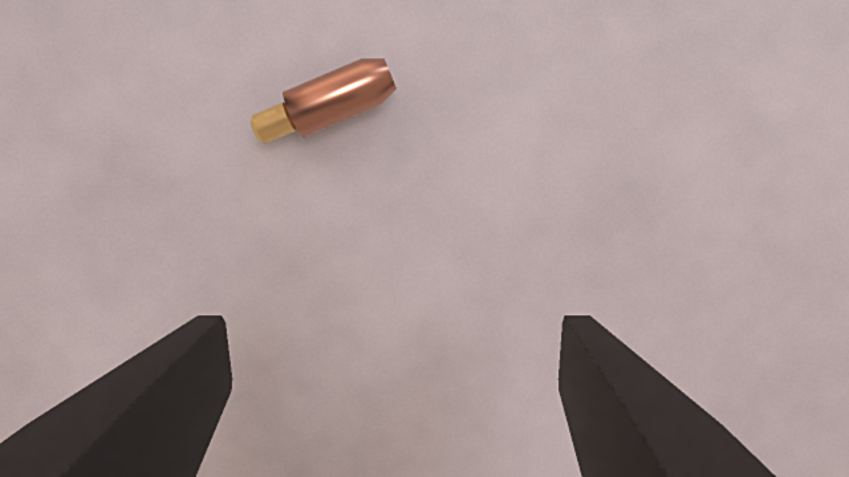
To be aimed dead at the plug at pixel column 326, row 100, I should move in my camera view up.
Centering the tool tip on the plug at pixel column 326, row 100 calls for a sideways translation of 2.6 centimetres left.
If you compare point column 407, row 375 and point column 106, row 60, the one nearest the gripper jaws is point column 407, row 375.
